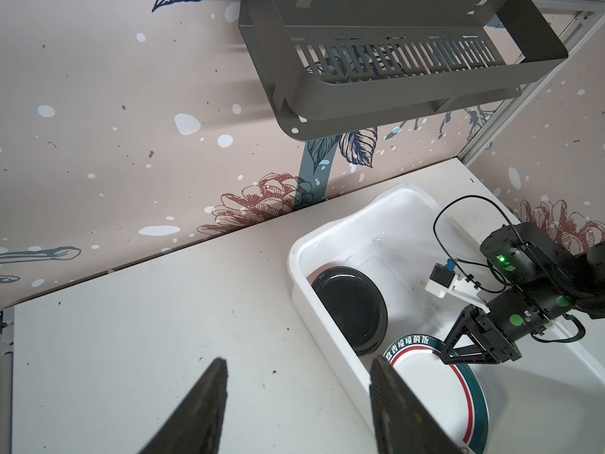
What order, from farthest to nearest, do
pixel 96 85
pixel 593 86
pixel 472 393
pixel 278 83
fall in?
1. pixel 593 86
2. pixel 472 393
3. pixel 96 85
4. pixel 278 83

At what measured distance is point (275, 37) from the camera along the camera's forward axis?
188mm

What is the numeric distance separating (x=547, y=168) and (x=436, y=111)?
2.158 ft

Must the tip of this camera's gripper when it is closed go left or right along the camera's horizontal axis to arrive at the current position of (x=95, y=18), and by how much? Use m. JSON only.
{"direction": "left", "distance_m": 0.179}

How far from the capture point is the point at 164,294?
1.451 ft

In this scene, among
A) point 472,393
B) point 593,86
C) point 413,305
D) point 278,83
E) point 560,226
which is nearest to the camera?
point 278,83

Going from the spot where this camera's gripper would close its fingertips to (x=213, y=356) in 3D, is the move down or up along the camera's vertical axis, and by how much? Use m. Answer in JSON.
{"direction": "down", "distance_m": 0.144}

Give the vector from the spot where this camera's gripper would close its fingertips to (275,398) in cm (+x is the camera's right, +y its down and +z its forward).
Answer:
(-4.0, 19.8, 30.3)

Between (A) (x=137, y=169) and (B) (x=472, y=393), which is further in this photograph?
(B) (x=472, y=393)

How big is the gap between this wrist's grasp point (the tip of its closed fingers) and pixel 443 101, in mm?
304

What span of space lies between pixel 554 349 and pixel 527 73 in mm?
366

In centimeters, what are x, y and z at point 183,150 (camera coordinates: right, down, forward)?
(-17.0, -10.3, 35.8)

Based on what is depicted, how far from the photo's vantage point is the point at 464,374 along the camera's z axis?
0.442 m

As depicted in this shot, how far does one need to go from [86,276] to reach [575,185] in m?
1.115

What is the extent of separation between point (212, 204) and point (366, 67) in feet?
1.082

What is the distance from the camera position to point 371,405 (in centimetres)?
9.6

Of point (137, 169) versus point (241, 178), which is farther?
point (241, 178)

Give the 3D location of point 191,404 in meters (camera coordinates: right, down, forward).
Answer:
(-0.031, 0.046, 0.071)

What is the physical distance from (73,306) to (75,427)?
159 mm

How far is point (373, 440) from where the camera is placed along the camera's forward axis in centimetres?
39.9

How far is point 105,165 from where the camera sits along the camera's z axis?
31.8 cm

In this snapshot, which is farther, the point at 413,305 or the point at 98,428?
the point at 413,305

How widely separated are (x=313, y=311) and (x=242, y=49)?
312mm

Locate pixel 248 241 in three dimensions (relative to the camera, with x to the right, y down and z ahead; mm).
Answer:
(-112, 27, 531)

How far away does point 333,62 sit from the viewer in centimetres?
26.8

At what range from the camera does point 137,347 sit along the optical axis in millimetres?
395

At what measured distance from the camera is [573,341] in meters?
0.371
